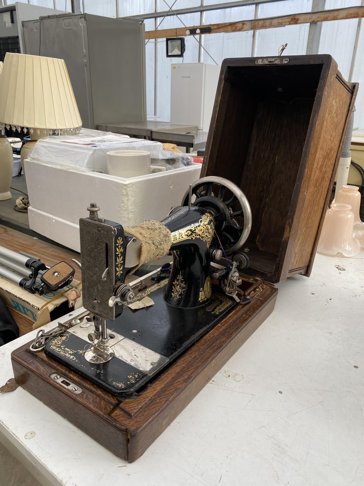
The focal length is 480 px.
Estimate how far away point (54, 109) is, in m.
1.123
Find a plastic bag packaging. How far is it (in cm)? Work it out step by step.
Position in the image: (87, 149)
Edge pixels: (30, 153), (161, 144)
Size in pixels = sqrt((161 - 30)^2 + (153 - 144)^2) = 131 px
True size ≈ 29.9 cm
Depth = focal length * true size / size in pixels = 480 * 29.9 / 131 = 109.6 cm
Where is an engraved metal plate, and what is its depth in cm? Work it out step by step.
Position in the image: (97, 266)
Edge pixels: (95, 221), (101, 317)
Size in pixels = sqrt((101 - 95)^2 + (317 - 221)^2) = 96 px
True size ≈ 13.1 cm
Depth = focal length * true size / size in pixels = 480 * 13.1 / 96 = 65.5 cm
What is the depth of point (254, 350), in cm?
81.9
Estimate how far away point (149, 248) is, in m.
0.691
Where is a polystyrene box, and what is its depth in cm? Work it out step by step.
Position in the image: (100, 189)
Edge pixels: (30, 202), (199, 176)
Size in pixels = sqrt((199 - 30)^2 + (202 - 176)^2) = 171 px
True size ≈ 37.5 cm
Depth = focal length * true size / size in pixels = 480 * 37.5 / 171 = 105.3 cm
